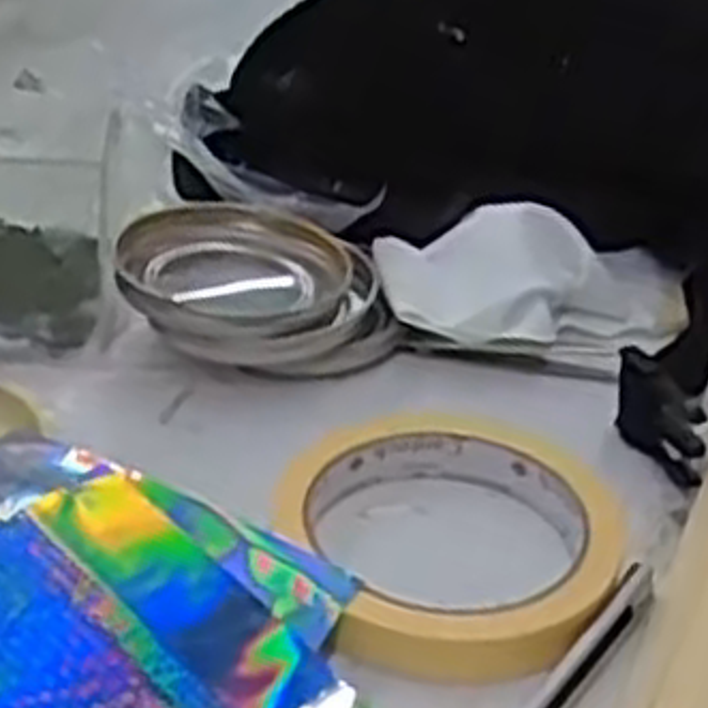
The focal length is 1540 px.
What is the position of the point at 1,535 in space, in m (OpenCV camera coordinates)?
(-0.095, 0.049, 0.416)

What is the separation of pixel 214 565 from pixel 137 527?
0.082ft

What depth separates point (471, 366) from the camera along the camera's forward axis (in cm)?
52.8

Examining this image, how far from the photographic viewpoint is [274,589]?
1.328 ft

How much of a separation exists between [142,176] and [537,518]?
0.246 meters

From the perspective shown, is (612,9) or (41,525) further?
(612,9)

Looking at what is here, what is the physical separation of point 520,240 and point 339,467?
137mm

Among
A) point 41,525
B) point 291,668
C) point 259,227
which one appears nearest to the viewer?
point 291,668

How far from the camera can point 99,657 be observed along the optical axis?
384 mm

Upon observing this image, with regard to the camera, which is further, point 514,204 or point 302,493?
point 514,204

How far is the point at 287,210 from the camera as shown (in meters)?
0.542

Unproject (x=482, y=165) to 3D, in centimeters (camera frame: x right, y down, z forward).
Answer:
(5.2, -7.7, 62.3)

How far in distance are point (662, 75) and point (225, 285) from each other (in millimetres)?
189

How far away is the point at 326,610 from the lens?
1.307 ft

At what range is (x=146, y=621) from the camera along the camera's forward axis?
1.291 ft

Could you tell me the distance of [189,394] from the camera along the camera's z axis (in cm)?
50.2

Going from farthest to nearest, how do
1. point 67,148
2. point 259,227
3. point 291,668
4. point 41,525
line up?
1. point 67,148
2. point 259,227
3. point 41,525
4. point 291,668

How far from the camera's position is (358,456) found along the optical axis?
1.510ft

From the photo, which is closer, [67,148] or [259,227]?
[259,227]

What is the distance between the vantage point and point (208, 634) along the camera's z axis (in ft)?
1.282

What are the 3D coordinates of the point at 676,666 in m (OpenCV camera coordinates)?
(0.082, 0.080, 0.394)

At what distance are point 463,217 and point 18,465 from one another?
0.665 feet
